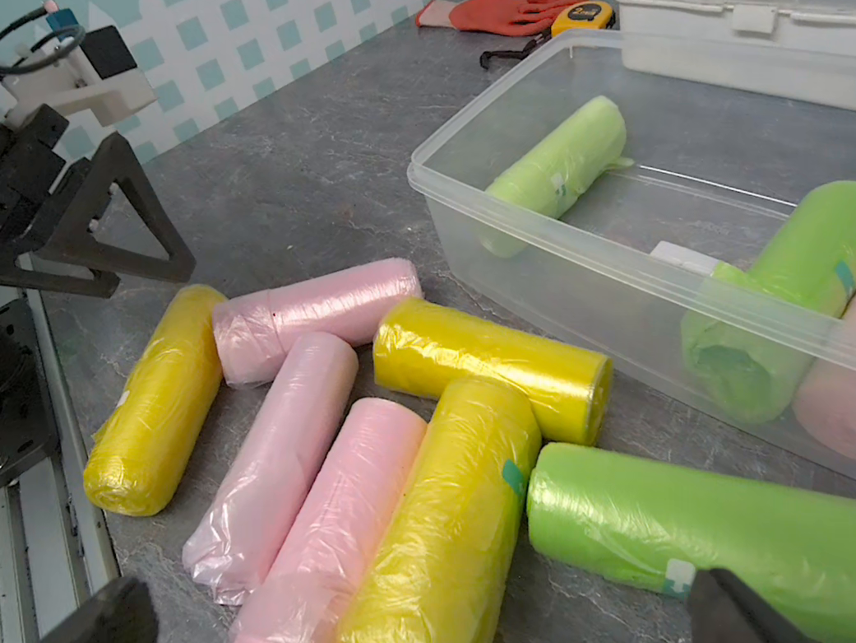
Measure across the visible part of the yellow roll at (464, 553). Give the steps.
Physical span ≈ 5.4 cm
Endpoints: (386, 535), (509, 564)
Apparent span = √((509 - 386)² + (564 - 535)²) = 126 px
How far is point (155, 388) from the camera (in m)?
0.34
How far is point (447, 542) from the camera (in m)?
0.23
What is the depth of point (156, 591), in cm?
30.0
